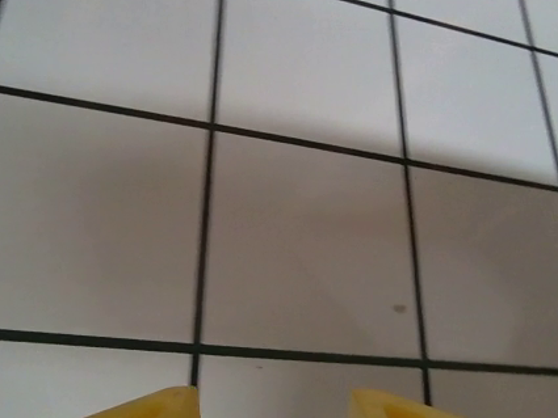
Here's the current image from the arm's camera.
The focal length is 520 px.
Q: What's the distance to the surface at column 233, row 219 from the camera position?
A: 22.3 centimetres or so.
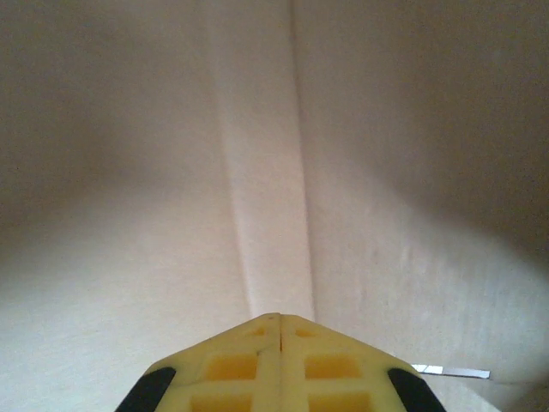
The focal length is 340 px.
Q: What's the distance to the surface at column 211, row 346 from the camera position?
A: 7.3 centimetres or so.
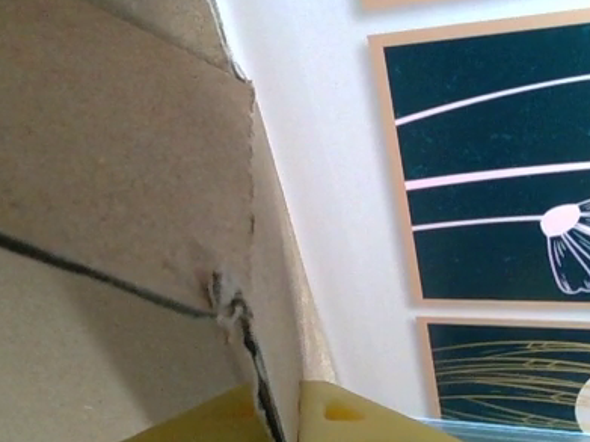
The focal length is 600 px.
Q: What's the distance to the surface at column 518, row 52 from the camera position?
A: 45.0 centimetres or so.
